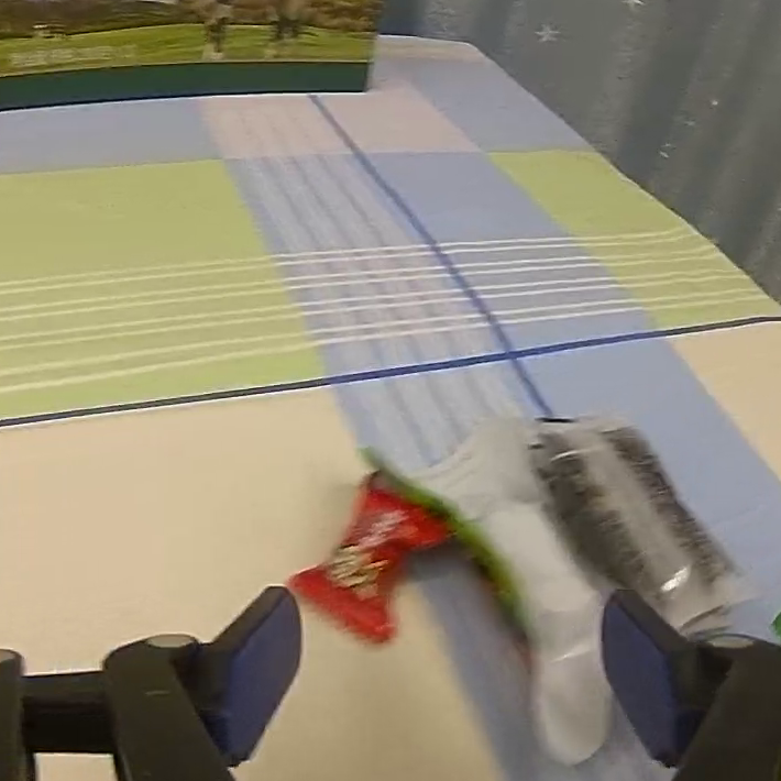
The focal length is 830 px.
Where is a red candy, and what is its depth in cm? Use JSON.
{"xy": [356, 584], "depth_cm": 21.3}
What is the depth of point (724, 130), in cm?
99.3
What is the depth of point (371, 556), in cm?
21.5
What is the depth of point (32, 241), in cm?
31.1
